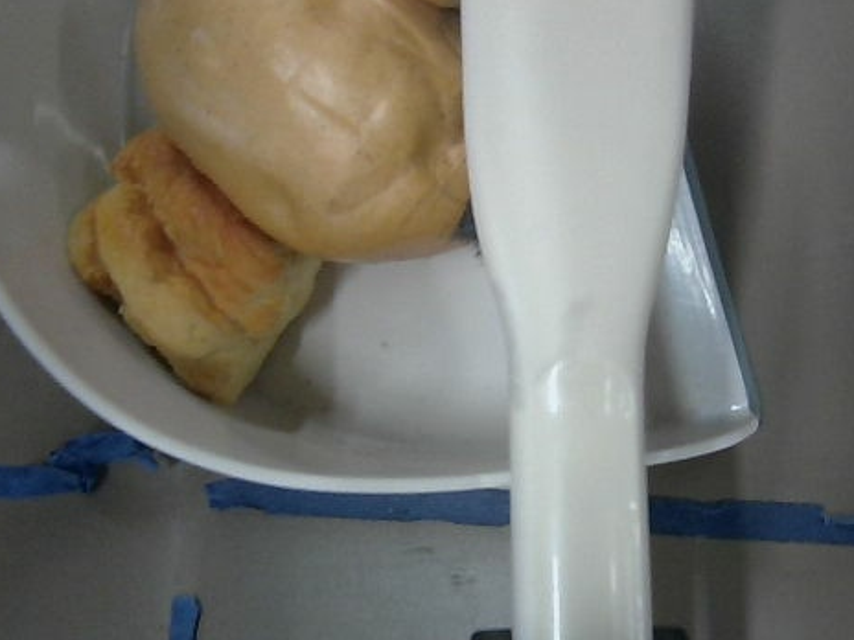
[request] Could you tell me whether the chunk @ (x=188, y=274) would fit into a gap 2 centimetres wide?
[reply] no
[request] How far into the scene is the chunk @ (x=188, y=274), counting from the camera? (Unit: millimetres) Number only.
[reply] 210
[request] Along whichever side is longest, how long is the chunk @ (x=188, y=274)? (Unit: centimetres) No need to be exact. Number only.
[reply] 6
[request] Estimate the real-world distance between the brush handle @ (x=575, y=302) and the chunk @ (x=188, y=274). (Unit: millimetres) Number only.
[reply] 112
